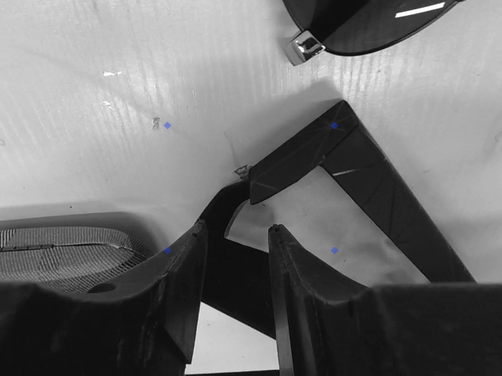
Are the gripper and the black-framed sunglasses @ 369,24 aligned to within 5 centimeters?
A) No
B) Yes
A) No
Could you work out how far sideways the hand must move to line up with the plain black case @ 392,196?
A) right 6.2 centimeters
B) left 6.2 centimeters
A) right 6.2 centimeters
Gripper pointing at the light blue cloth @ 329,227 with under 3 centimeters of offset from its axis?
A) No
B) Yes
A) No
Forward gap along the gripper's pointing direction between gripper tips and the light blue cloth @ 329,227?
0.6 centimeters.
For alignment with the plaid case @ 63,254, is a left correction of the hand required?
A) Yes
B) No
A) Yes
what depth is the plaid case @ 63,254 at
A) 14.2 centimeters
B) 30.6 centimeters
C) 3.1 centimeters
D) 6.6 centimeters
A) 14.2 centimeters
